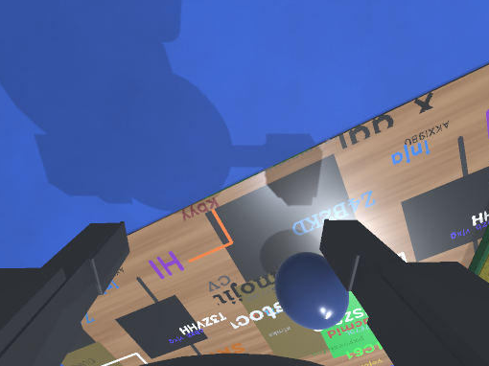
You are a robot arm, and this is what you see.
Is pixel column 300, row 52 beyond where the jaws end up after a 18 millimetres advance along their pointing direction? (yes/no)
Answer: yes
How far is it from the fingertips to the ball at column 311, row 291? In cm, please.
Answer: 5.6 centimetres
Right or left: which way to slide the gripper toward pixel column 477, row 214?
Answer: right
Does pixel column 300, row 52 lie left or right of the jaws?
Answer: right
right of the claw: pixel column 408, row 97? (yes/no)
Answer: yes
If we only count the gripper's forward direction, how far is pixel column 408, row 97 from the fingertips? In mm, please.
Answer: 35 millimetres
